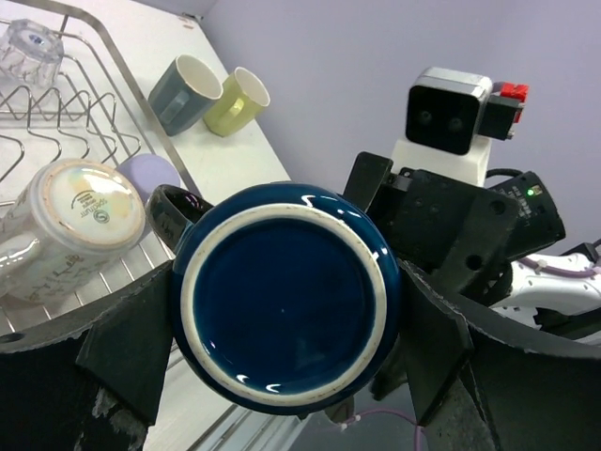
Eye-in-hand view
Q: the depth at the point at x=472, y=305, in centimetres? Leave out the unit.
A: 9.7
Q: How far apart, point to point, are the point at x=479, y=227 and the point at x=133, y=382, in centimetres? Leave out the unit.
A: 17.0
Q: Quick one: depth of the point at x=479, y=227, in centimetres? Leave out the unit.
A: 19.0
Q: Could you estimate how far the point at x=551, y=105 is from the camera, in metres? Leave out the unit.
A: 0.622
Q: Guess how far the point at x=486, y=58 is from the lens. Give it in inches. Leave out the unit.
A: 25.6
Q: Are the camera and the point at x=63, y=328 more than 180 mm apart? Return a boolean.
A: False
